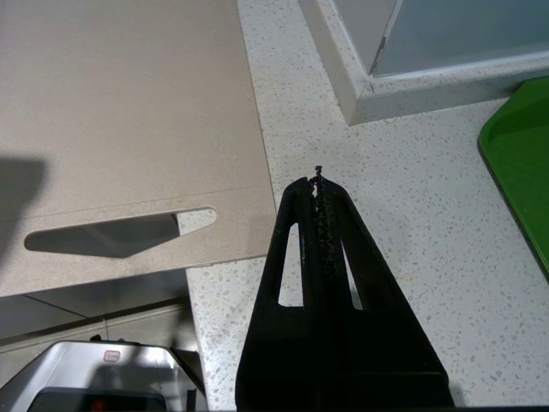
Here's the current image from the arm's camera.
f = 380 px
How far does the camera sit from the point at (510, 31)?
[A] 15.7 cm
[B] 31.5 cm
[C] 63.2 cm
B
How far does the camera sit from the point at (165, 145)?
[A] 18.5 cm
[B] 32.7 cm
B
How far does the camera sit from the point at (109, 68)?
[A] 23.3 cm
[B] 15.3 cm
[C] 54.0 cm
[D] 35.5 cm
D
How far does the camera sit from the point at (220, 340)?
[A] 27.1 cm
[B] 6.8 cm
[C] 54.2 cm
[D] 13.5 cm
A
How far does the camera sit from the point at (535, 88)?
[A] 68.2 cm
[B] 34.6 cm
B
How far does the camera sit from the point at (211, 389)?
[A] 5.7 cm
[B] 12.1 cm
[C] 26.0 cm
C
